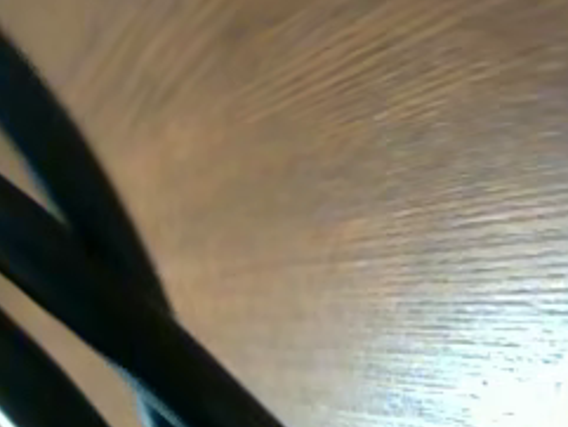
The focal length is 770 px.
Depth reading at the spot at pixel (312, 237)? Report lengths in centimetres.

21.1

Distance between the spot at pixel (496, 380) and the spot at pixel (312, 237) please
Report lengths in centimetres.

6.4

What is the depth value of the spot at pixel (239, 64)? Report lengths in centimetres.

21.3

Figure out whether the spot at pixel (387, 102) or the spot at pixel (326, 201) is nearer the camera.

spot at pixel (387, 102)

